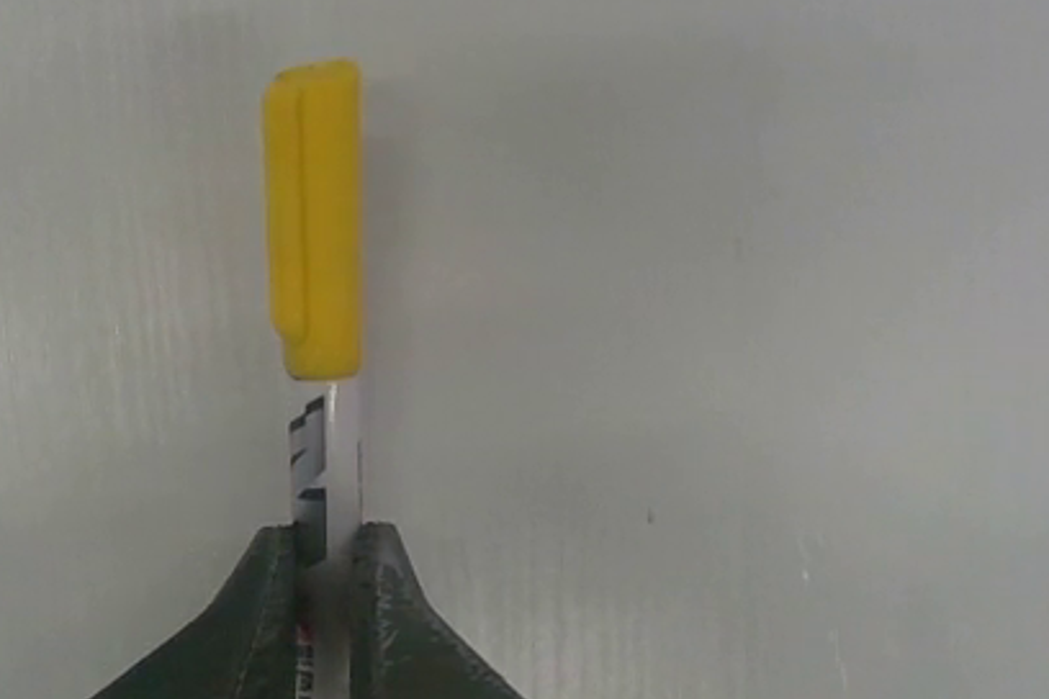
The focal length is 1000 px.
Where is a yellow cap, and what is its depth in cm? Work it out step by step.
Position in the image: (312, 101)
Edges: (310, 65), (314, 379)
Span in pixels = √((314 - 310)² + (379 - 65)²) = 314 px
Actual span ≈ 4.0 cm
Distance from the camera = focal length · actual span / span in pixels = 1000 · 4.0 / 314 = 12.7 cm
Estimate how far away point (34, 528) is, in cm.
15.3
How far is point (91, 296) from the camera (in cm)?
15.2
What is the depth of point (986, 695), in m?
0.191
